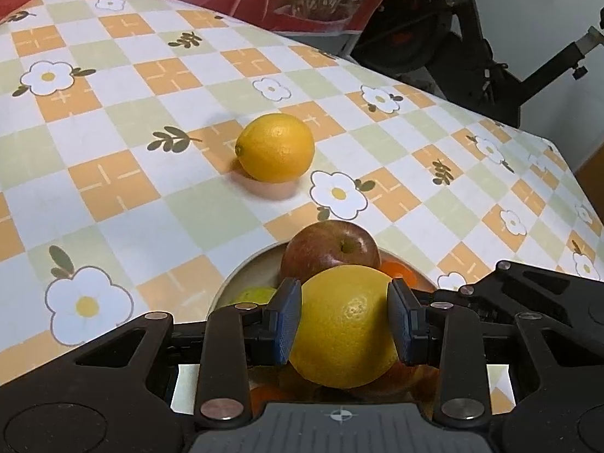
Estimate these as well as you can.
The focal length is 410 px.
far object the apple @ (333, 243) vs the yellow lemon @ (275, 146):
the yellow lemon
